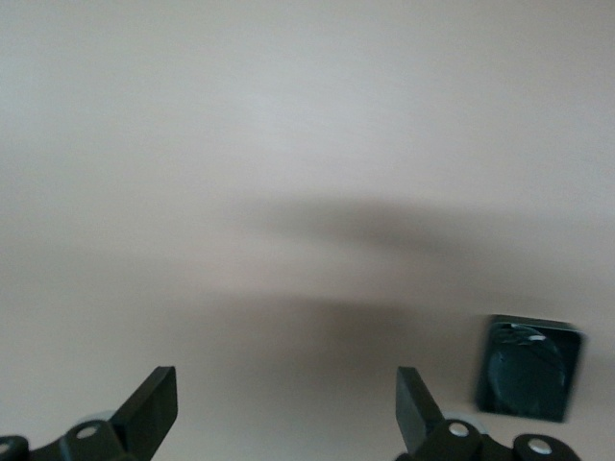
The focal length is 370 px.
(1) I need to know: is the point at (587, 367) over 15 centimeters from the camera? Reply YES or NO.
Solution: YES
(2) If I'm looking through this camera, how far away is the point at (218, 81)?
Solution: 28.8 centimeters
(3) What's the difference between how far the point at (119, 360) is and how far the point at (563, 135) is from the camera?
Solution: 8.1 centimeters
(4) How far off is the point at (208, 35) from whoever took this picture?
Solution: 28.1 centimeters
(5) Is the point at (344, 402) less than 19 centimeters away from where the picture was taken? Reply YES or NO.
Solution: NO
